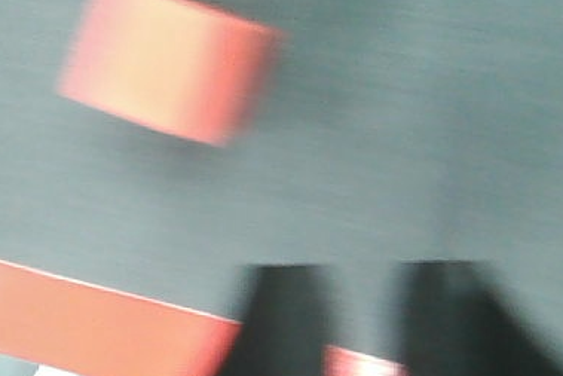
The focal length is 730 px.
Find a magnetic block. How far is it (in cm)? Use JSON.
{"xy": [177, 66], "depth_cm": 19.4}
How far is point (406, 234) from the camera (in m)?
0.228
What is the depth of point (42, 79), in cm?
23.6
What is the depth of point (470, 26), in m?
0.222
